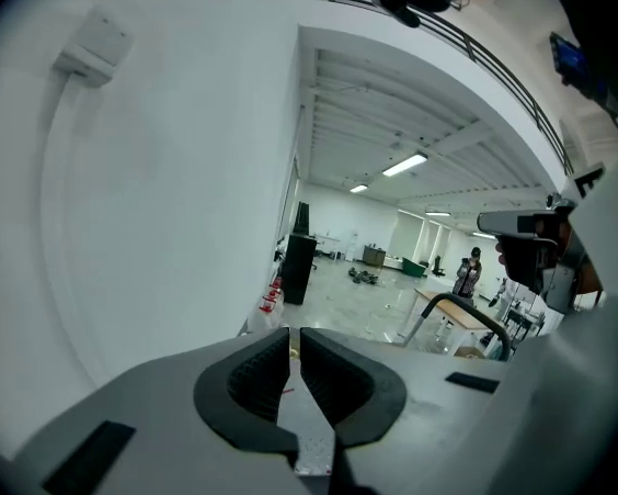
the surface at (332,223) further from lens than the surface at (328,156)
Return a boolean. True
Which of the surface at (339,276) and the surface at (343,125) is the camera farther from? surface at (339,276)
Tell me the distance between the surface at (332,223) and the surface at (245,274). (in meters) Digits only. 5.20
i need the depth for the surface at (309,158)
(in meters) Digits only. 4.04
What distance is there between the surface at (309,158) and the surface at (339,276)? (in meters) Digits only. 3.22
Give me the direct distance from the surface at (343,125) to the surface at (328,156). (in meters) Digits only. 1.44
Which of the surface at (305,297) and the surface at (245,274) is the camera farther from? surface at (305,297)
